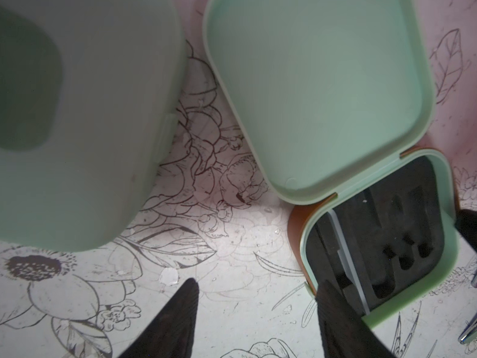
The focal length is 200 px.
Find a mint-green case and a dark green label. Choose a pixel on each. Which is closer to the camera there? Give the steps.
Mint-green case: at (320, 67), depth ≈ 11.0 cm
Dark green label: at (18, 56), depth ≈ 6.4 cm
Comparison: 6.4 < 11.0
Closer: dark green label
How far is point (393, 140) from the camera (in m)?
0.132
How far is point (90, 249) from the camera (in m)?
0.083
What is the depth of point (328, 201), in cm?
11.8
